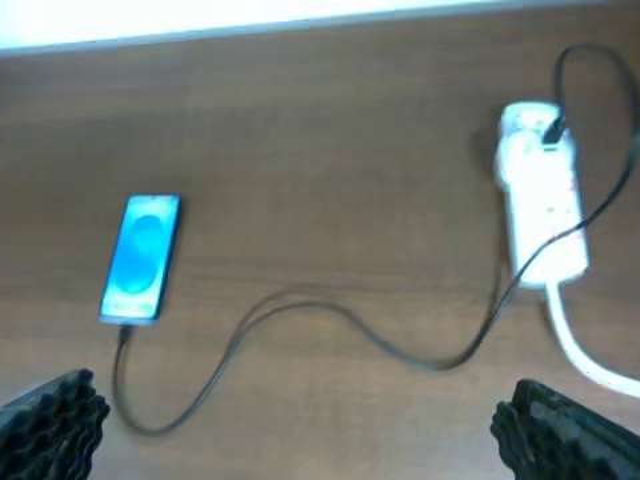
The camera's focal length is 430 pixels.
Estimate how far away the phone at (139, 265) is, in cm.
53.2
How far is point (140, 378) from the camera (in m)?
0.48
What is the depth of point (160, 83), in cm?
64.3
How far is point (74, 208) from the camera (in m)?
0.58
